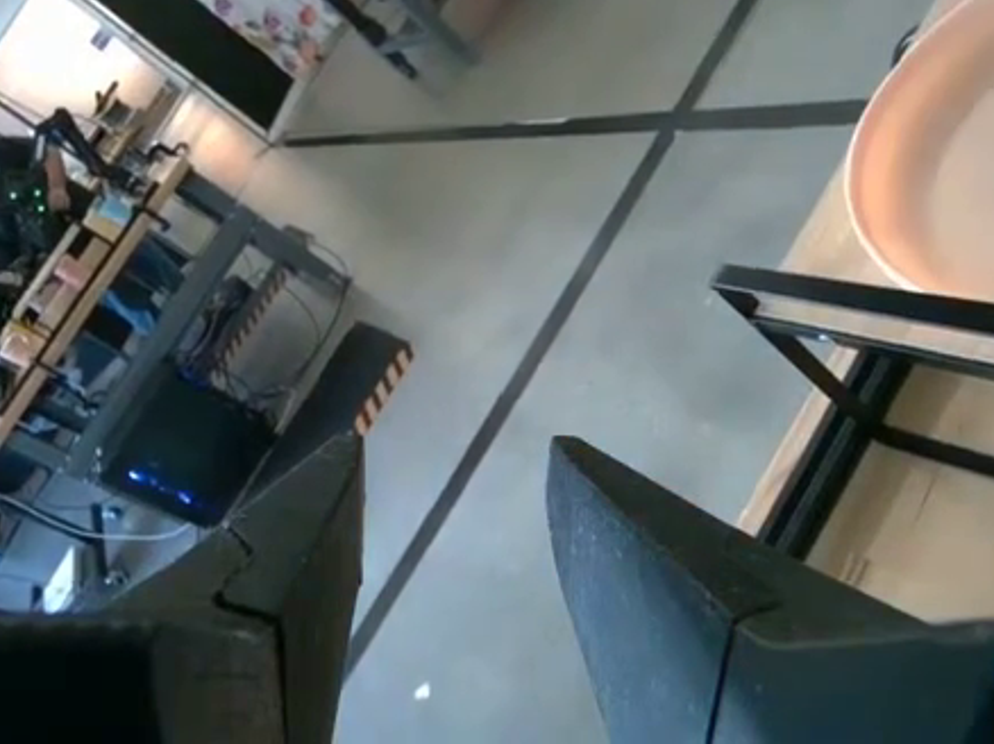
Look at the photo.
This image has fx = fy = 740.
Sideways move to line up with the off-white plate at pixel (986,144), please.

Right by 22.3 cm

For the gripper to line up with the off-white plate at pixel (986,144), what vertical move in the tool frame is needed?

Up by 3.1 cm

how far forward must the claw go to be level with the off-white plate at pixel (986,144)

20.3 cm

